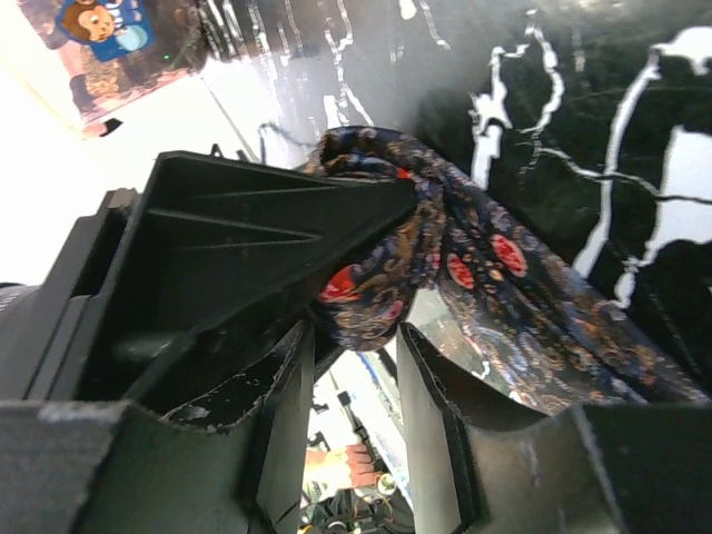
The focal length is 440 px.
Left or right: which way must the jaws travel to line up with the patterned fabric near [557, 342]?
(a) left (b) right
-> (b) right
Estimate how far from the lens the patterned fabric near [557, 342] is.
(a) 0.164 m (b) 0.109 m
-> (b) 0.109 m
